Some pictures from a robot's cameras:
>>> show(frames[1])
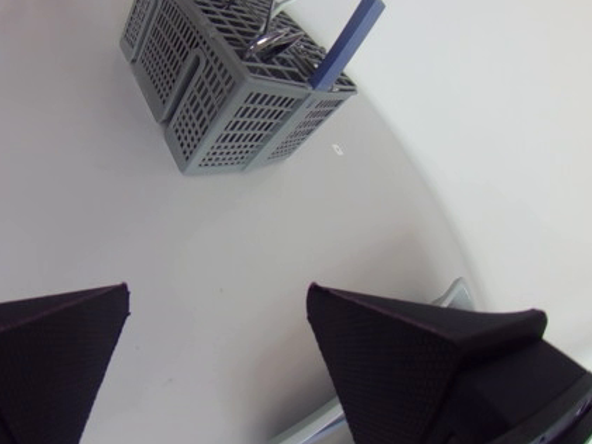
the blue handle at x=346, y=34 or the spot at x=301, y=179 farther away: the spot at x=301, y=179
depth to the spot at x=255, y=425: 204 mm
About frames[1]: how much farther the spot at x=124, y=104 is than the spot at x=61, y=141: 58 mm
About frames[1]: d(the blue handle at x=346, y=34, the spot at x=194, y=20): 114 mm
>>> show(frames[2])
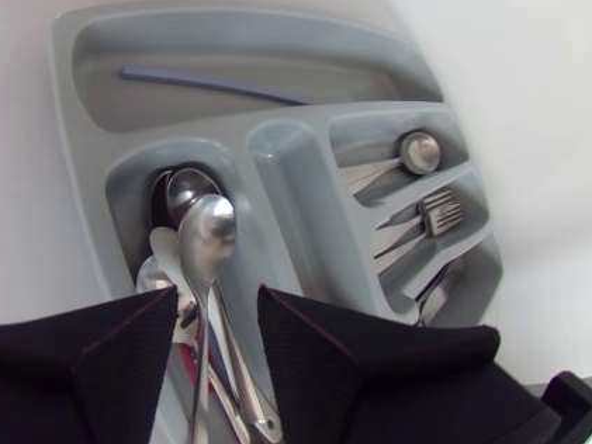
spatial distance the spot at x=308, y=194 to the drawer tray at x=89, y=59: 143 mm
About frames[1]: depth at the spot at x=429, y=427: 49 mm
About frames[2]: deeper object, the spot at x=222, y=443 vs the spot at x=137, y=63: the spot at x=137, y=63
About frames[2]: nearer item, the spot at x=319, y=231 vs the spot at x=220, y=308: the spot at x=220, y=308
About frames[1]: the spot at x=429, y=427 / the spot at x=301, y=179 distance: 334 mm
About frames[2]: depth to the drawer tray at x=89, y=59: 129 mm
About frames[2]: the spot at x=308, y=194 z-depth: 174 mm
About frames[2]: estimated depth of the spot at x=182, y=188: 131 mm
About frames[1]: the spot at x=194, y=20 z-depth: 199 mm
